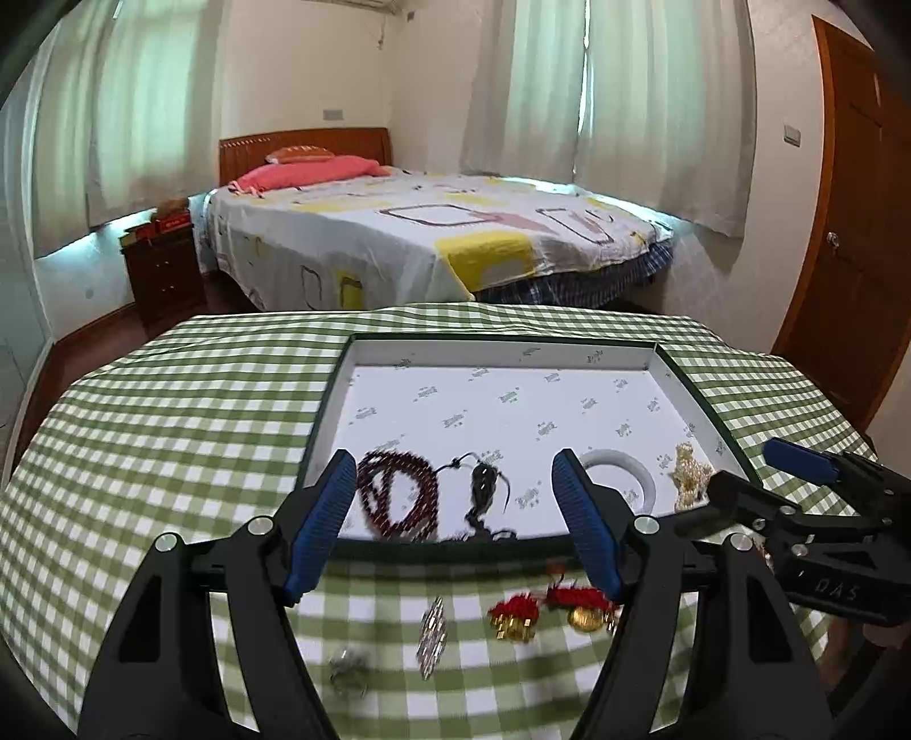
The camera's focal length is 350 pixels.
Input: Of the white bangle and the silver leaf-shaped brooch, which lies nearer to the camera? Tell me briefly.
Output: Looks like the silver leaf-shaped brooch.
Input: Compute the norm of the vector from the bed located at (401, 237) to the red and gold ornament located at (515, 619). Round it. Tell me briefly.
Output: My estimate is 52 centimeters.
